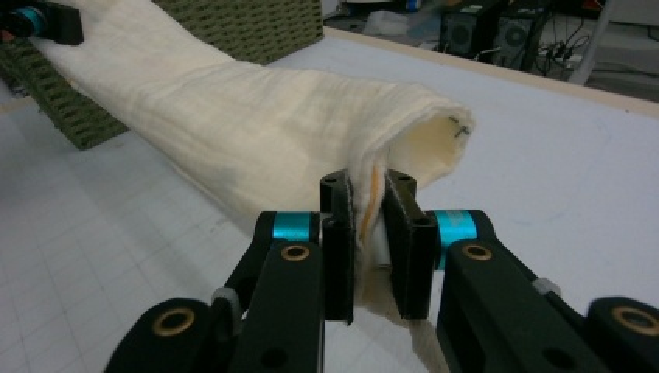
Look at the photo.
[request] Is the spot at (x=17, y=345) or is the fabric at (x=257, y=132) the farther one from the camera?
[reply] spot at (x=17, y=345)
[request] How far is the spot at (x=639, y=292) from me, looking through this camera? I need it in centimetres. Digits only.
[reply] 19.0
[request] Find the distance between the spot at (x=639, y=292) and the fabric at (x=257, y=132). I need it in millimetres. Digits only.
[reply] 227
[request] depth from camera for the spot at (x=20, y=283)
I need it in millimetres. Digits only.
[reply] 238
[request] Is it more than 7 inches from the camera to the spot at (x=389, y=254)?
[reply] no
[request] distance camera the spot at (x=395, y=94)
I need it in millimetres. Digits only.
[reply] 133
